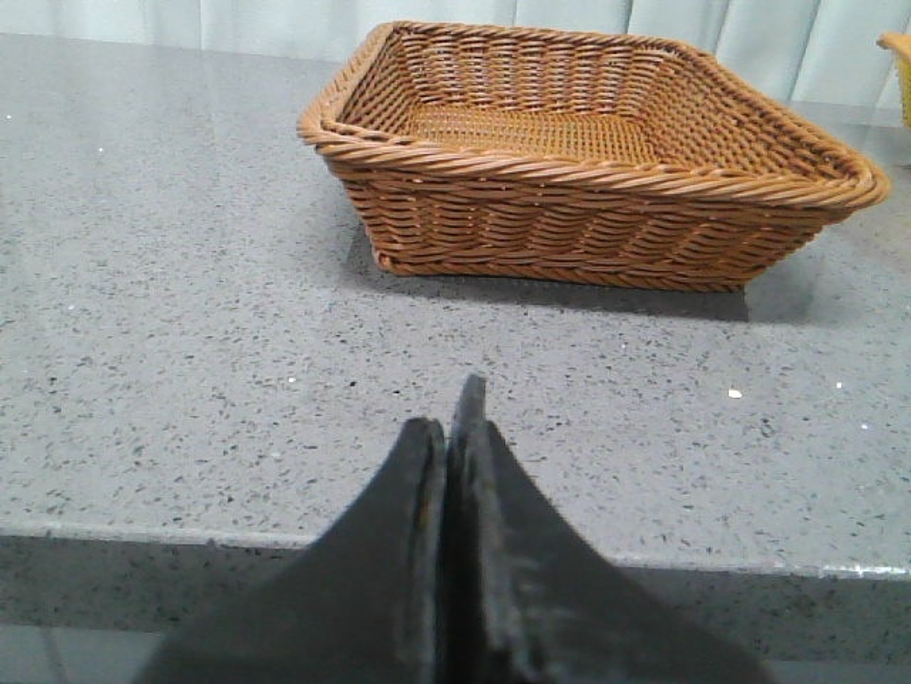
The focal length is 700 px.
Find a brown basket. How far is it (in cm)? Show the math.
Location: (450, 193)
Opposite edges: (307, 142), (882, 174)
Size in pixels = √((882 - 307)² + (174 - 142)²) = 576 px
Real size ≈ 23.0 cm
Depth = focal length × real size / size in pixels = 700 × 23.0 / 576 = 28.0 cm
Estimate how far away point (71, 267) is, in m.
0.30
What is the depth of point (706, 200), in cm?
26.8
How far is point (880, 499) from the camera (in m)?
0.21
